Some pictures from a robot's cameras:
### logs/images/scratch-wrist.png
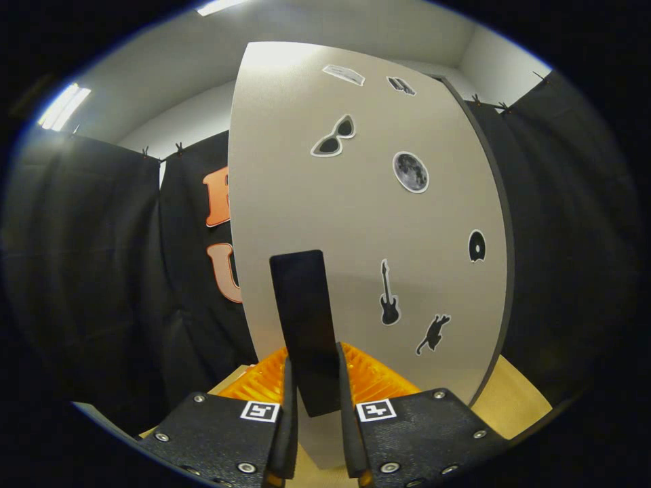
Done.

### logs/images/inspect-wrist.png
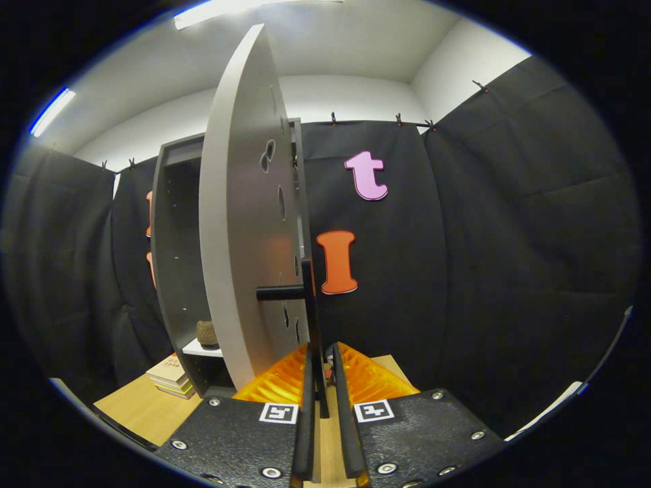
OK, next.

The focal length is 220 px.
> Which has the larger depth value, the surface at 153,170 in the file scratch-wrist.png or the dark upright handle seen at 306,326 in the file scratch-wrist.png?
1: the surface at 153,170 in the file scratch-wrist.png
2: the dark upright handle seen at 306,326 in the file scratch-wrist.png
1
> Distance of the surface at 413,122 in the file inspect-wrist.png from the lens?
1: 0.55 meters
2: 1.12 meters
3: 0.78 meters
2
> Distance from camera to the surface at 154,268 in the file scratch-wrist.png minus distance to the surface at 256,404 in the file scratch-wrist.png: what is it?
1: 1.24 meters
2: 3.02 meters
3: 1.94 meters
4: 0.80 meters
4
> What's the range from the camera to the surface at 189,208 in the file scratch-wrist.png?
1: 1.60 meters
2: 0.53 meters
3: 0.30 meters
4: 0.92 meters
4
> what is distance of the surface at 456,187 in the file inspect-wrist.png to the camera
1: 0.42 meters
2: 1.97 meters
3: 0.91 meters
3
